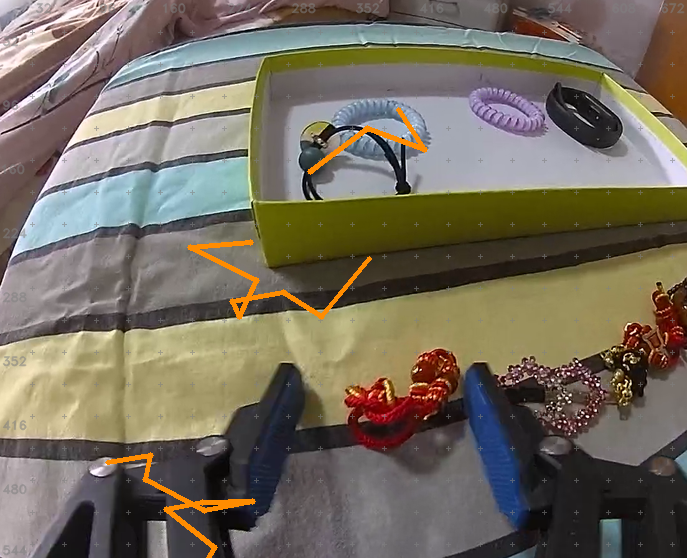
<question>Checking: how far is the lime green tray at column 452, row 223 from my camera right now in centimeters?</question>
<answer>14.8 centimeters</answer>
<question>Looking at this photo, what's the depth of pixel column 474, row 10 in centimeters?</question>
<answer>97.2 centimeters</answer>
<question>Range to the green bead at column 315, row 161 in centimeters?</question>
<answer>18.2 centimeters</answer>
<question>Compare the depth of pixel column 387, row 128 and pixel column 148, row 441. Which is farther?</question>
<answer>pixel column 387, row 128</answer>
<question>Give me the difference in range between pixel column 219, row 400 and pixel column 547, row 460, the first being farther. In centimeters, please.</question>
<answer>5.4 centimeters</answer>
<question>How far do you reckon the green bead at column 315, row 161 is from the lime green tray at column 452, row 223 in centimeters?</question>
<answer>7.6 centimeters</answer>
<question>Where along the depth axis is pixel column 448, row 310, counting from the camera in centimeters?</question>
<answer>14.4 centimeters</answer>
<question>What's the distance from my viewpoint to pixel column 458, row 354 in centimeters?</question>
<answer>13.3 centimeters</answer>
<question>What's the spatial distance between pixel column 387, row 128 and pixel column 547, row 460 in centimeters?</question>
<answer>19.6 centimeters</answer>
